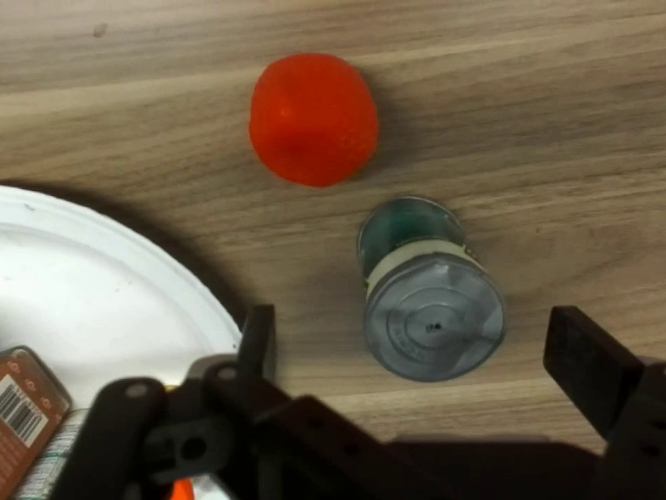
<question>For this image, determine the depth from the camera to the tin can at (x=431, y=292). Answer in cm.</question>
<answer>About 15.7 cm</answer>
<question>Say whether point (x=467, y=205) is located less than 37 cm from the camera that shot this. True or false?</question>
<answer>True</answer>
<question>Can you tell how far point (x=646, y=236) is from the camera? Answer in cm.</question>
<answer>About 21.8 cm</answer>
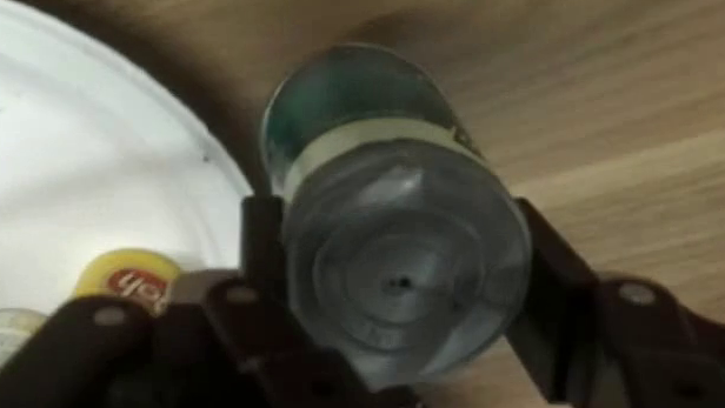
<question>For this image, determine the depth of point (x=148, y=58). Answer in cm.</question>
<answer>About 22.6 cm</answer>
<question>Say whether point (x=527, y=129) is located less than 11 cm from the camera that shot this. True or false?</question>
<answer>False</answer>
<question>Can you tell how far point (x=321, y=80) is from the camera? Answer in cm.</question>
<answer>About 18.3 cm</answer>
